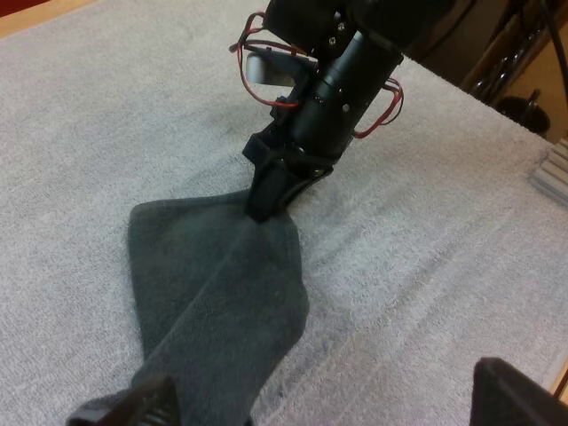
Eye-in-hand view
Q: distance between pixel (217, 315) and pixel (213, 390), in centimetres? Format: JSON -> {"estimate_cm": 5.7}
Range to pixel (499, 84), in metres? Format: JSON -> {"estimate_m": 1.023}
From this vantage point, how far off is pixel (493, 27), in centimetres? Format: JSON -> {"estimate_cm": 112.1}
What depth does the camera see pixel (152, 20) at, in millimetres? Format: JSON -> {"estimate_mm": 626}
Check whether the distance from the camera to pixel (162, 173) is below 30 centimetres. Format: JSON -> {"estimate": false}
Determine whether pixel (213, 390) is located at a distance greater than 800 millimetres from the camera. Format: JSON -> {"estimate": false}
